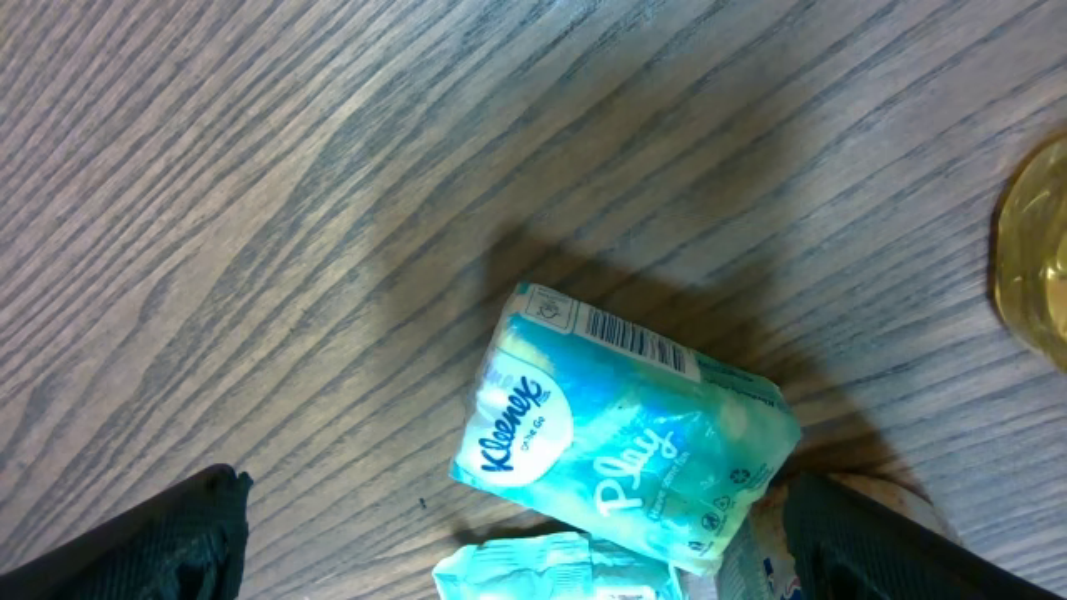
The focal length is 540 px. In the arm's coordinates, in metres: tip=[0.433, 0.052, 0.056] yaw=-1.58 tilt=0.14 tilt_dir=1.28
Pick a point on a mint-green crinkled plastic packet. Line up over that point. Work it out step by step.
Mint-green crinkled plastic packet: pixel (627, 435)
Where the gripper would land: (548, 391)
Gap right in the image ≈ 0.019 m
Gap up in the image ≈ -0.010 m
Image right, in the arm's axes = (cos(yaw), sin(yaw)) = (cos(-1.58), sin(-1.58)) = (-0.009, -1.000)
Image up, in the arm's axes = (-sin(yaw), cos(yaw)) = (1.000, -0.009)
Move = gap right × image right + gap up × image up = 0.019 × (-0.009, -1.000) + (-0.010) × (1.000, -0.009) = (-0.010, -0.019) m
New position = tip + move = (0.433, 0.052) + (-0.010, -0.019) = (0.423, 0.033) m
Length of the move = √((-0.010)² + (-0.019)²) = 0.021 m
Lined up before the move (within 0.02 m)? 0.021 ≥ 0.02, so no
